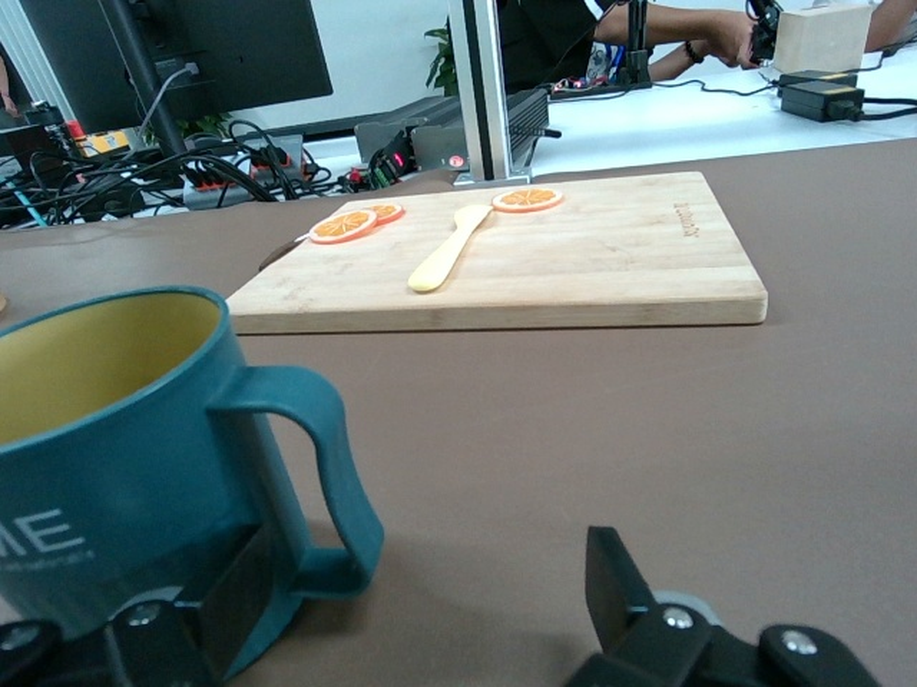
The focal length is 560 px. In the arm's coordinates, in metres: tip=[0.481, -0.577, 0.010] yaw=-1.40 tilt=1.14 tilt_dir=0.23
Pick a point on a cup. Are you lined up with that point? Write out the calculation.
Cup: at (141, 457)
Going straight down, the gripper lands at: (439, 601)
Gap right in the image ≈ -0.051 m
Gap up in the image ≈ -0.019 m (measured parallel to the ground, though from here the point appears above the landing spot)
Image right, in the arm's axes = (cos(yaw), sin(yaw)) = (cos(-1.40), sin(-1.40)) = (0.170, -0.985)
Image up, in the arm's axes = (-sin(yaw), cos(yaw)) = (0.985, 0.170)
Move = gap right × image right + gap up × image up = -0.051 × (0.170, -0.985) + (-0.019) × (0.985, 0.170) = (-0.027, 0.047) m
New position = tip + move = (0.481, -0.577) + (-0.027, 0.047) = (0.454, -0.530) m
Length of the move = √((-0.027)² + 0.047²) = 0.054 m
Lined up (within 0.02 m)? 0.054 ≥ 0.02, so no
